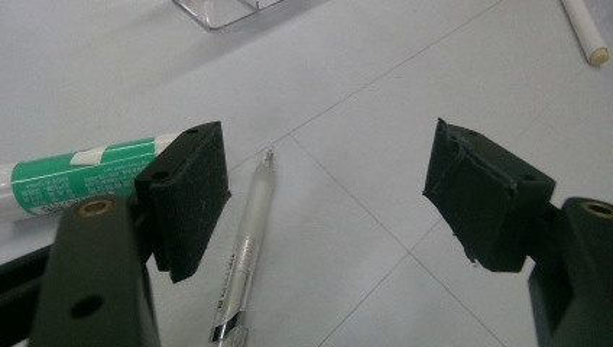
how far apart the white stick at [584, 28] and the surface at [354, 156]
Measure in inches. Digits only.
9.6

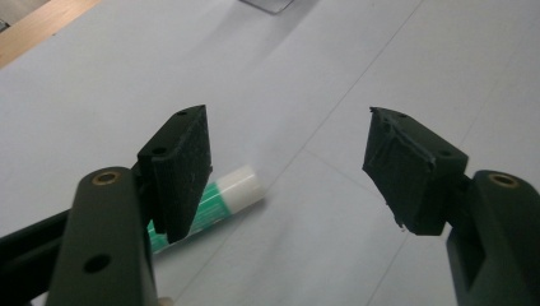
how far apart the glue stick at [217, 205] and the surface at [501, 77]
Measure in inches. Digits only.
9.7

